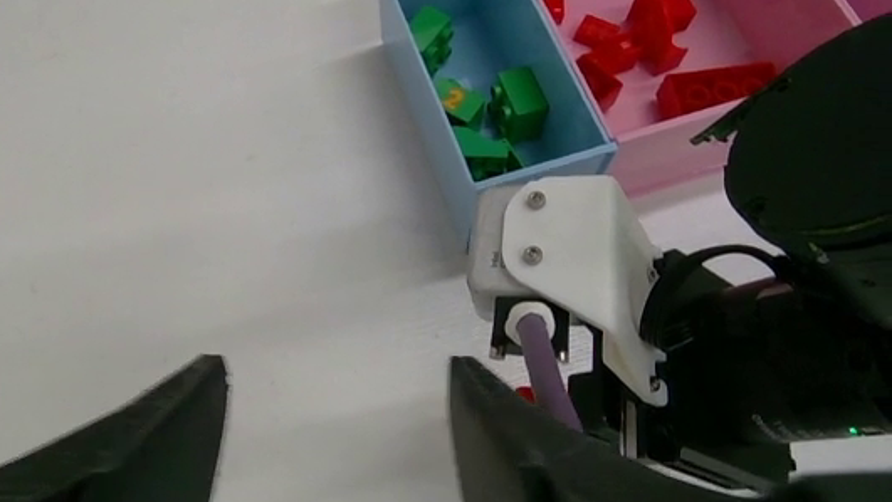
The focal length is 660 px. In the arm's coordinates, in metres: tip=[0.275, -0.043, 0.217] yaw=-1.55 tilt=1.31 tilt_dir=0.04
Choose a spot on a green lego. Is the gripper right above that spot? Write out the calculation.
Green lego: pixel (516, 104)
Going straight down, the gripper lands at: (377, 491)
Offset right in the image ≈ 0.084 m
Offset up in the image ≈ 0.207 m
Image right, in the arm's axes = (cos(yaw), sin(yaw)) = (cos(-1.55), sin(-1.55)) = (0.021, -1.000)
Image up, in the arm's axes = (-sin(yaw), cos(yaw)) = (1.000, 0.021)
Move = offset right · image right + offset up · image up = 0.084 · (0.021, -1.000) + 0.207 · (1.000, 0.021) = (0.209, -0.080) m
Target = tip + move = (0.275, -0.043) + (0.209, -0.080) = (0.484, -0.123) m
Distance to move = √(0.209² + (-0.080)²) = 0.224 m
Lined up (within 0.02 m)? 0.224 ≥ 0.02, so no
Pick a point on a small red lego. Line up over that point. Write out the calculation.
Small red lego: pixel (692, 91)
Going straight down, the gripper lands at: (377, 491)
Offset right in the image ≈ 0.192 m
Offset up in the image ≈ 0.221 m
Image right, in the arm's axes = (cos(yaw), sin(yaw)) = (cos(-1.55), sin(-1.55)) = (0.021, -1.000)
Image up, in the arm's axes = (-sin(yaw), cos(yaw)) = (1.000, 0.021)
Move = offset right · image right + offset up · image up = 0.192 · (0.021, -1.000) + 0.221 · (1.000, 0.021) = (0.225, -0.187) m
Target = tip + move = (0.275, -0.043) + (0.225, -0.187) = (0.500, -0.230) m
Distance to move = √(0.225² + (-0.187)²) = 0.293 m
Already lined up (within 0.02 m)? 0.293 ≥ 0.02, so no
